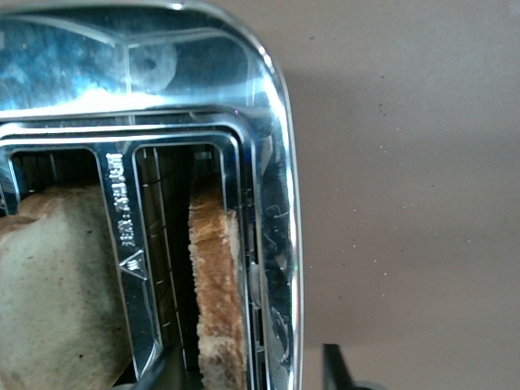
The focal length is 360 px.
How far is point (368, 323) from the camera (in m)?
0.38
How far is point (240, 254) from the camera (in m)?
0.16
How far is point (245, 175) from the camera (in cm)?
15.0
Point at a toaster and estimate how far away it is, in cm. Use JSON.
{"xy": [139, 97], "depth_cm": 13.7}
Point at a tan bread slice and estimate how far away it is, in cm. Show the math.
Position in the image: (211, 226)
Edges: (199, 308), (241, 305)
Size in the image = √((241 − 199)² + (308 − 305)²) = 42 px
True size ≈ 1.5 cm
Distance from the camera = focal length × true size / size in the image = 360 × 1.5 / 42 = 12.9 cm
